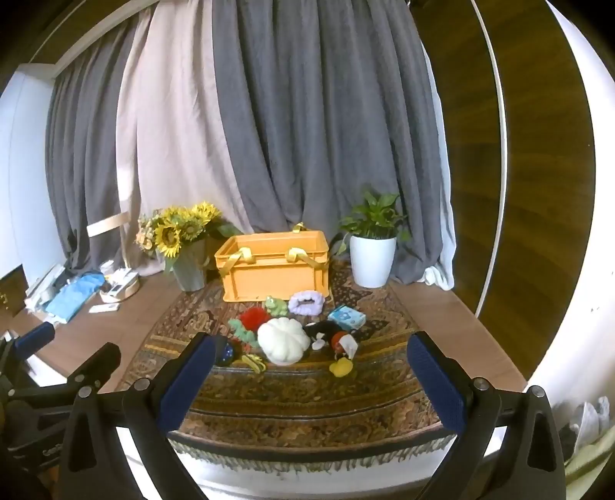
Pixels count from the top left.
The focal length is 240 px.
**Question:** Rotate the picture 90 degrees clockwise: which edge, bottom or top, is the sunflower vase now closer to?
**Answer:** top

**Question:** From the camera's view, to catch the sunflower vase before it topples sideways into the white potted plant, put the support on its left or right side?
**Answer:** right

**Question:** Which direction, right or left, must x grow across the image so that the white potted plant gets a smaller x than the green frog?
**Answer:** left

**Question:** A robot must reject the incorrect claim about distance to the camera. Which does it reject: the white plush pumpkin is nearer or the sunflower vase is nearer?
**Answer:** the sunflower vase is nearer

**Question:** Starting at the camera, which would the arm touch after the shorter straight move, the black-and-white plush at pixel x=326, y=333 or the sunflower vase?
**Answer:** the black-and-white plush

